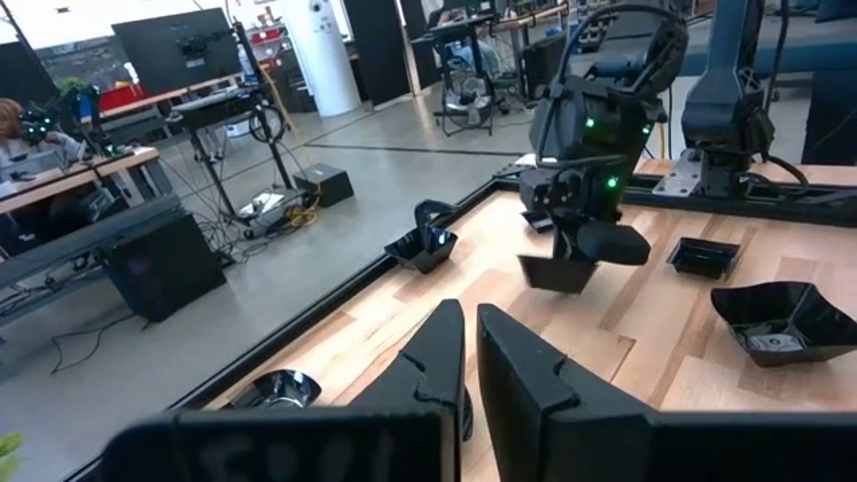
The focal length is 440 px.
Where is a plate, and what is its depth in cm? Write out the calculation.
Location: (561, 272)
Endpoints: (522, 271), (587, 278)
Size in pixels = √((587 - 522)² + (278 - 271)²) = 65 px
Real size ≈ 7.3 cm
Depth = focal length × real size / size in pixels = 440 × 7.3 / 65 = 49.4 cm
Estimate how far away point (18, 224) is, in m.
2.575
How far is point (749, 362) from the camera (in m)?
0.374
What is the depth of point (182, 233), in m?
2.447
